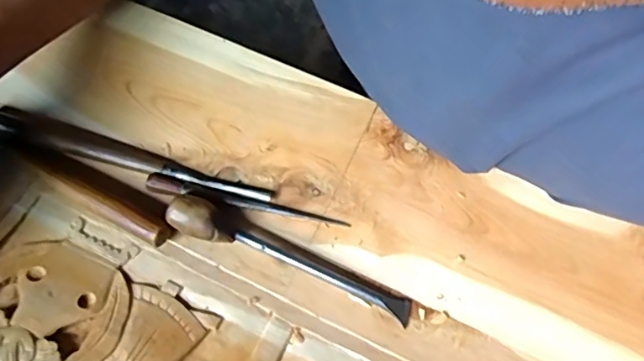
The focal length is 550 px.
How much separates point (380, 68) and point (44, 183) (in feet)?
0.892

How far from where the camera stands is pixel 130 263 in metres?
0.410

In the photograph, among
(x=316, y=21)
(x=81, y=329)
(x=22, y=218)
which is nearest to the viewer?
(x=81, y=329)

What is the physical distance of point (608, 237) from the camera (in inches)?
15.48

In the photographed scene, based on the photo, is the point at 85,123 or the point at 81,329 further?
the point at 85,123

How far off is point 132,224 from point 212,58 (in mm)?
151

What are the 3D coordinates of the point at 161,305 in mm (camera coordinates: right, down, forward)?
(-114, 89, 394)

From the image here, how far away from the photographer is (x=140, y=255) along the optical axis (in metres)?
0.412

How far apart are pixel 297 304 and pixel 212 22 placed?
86.5 centimetres

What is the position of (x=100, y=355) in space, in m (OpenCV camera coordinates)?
(-0.147, 0.117, 0.368)

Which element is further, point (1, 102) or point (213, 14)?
point (213, 14)

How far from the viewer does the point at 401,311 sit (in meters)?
0.394

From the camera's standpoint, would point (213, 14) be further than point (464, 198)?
Yes

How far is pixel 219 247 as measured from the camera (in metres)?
0.415

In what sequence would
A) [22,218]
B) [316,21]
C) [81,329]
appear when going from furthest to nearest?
[316,21] → [22,218] → [81,329]

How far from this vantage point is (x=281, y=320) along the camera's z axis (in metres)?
0.394

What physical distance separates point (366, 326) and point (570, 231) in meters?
0.162

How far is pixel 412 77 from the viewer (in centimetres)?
35.9

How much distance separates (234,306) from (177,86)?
0.186 m

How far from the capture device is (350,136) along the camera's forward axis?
0.430 m

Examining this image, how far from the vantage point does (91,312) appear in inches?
15.16

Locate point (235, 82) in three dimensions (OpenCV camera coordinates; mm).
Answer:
(-70, -80, 451)

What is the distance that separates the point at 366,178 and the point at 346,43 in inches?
4.03
